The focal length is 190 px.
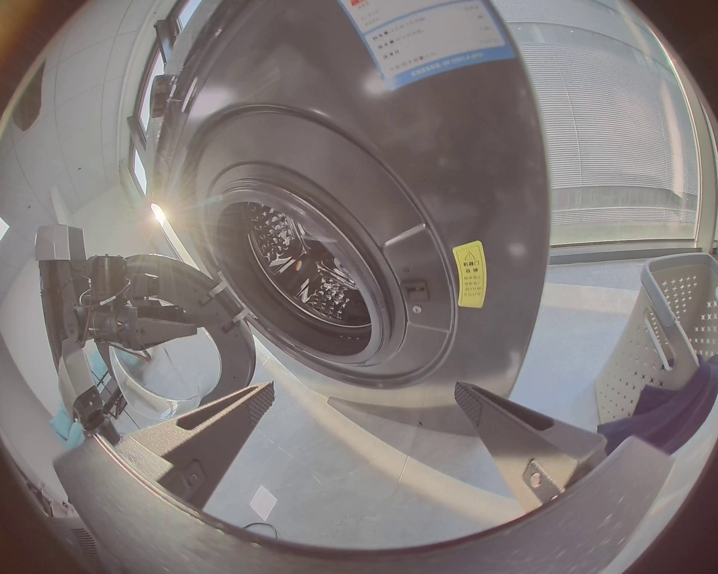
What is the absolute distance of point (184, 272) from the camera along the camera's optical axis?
0.302m

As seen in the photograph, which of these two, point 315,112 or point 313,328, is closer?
point 315,112

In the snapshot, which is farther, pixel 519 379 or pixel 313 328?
pixel 313 328

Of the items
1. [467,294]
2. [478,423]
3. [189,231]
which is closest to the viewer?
[478,423]

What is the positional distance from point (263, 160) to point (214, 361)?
0.442 metres

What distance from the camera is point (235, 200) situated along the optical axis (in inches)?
7.04

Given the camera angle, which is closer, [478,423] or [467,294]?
[478,423]

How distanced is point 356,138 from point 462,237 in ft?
0.288

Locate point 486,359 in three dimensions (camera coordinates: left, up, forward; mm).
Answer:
(-128, -74, 167)

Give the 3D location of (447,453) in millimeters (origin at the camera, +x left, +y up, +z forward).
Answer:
(-210, -405, 350)

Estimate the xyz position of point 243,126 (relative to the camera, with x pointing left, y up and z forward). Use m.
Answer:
(0.098, 0.135, 0.119)

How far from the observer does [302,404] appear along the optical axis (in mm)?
628

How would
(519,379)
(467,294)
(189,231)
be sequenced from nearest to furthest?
(467,294)
(519,379)
(189,231)

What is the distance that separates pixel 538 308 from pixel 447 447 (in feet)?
1.509

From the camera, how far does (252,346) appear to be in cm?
41.6

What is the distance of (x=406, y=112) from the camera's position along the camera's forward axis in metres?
0.077

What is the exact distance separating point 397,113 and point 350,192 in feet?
0.202

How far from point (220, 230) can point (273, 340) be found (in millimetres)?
296

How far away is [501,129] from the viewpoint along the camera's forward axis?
6.3 centimetres

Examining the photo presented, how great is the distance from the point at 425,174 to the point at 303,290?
49.2cm

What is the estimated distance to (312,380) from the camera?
528 mm

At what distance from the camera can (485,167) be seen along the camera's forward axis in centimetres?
7.9

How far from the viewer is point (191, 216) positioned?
0.255 m
